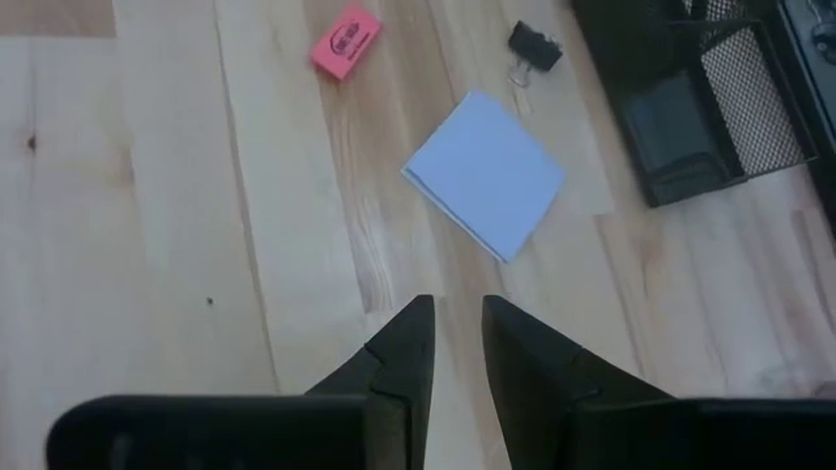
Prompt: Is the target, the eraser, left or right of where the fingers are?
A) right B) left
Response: B)

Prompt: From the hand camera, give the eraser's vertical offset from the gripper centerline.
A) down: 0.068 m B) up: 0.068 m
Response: B)

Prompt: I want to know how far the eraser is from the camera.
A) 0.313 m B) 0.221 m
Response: B)

